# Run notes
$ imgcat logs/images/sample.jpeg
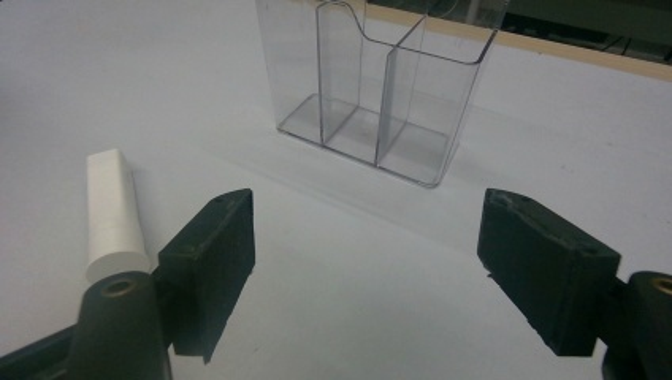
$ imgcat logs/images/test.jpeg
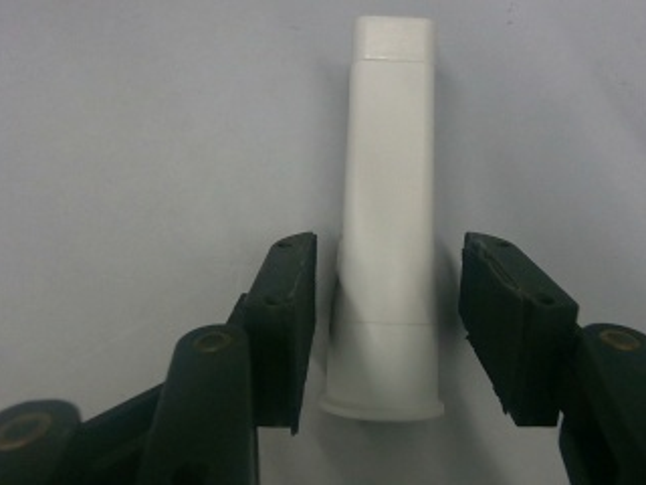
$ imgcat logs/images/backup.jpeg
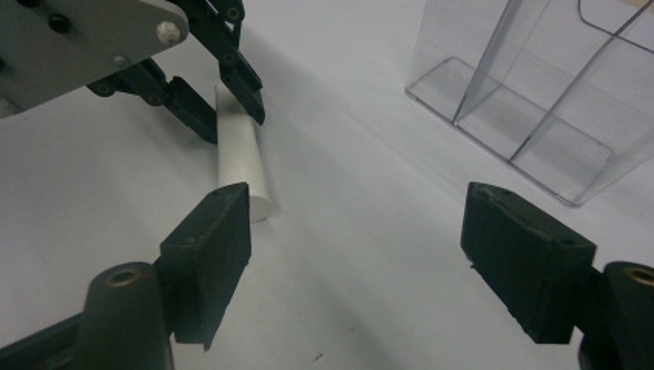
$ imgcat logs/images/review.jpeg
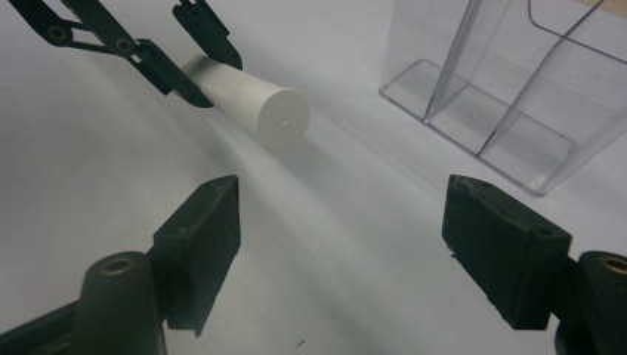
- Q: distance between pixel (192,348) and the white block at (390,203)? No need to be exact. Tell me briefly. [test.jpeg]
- About 5 cm, straight-line.
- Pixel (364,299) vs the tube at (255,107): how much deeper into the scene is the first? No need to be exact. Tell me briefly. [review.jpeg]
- Looks like 3 cm.
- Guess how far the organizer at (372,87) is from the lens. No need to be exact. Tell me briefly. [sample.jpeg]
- Around 19 cm.
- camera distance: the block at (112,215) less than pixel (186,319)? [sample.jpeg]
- No
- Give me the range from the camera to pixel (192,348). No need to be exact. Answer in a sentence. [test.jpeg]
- That's 6 cm.
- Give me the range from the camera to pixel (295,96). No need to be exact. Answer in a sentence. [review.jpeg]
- It's 13 cm away.
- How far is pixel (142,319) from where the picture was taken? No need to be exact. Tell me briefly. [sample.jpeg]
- Depth: 5 cm.
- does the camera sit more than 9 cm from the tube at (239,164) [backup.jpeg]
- Yes
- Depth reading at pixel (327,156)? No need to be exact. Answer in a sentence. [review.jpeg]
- Pixel (327,156) sits about 21 cm away.
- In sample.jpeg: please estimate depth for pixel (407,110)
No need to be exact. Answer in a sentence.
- It's 19 cm away.
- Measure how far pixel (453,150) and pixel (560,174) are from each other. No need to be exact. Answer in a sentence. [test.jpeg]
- It comes to 3 cm.
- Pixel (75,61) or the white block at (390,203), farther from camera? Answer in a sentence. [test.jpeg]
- Pixel (75,61) is more distant.
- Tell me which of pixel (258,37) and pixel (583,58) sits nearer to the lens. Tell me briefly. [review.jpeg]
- Looks like pixel (583,58).
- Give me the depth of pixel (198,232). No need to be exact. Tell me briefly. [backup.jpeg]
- Somewhere near 7 cm.
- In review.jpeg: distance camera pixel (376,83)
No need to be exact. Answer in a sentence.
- The depth is 24 cm.
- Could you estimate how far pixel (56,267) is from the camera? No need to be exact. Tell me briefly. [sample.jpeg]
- Roughly 18 cm.
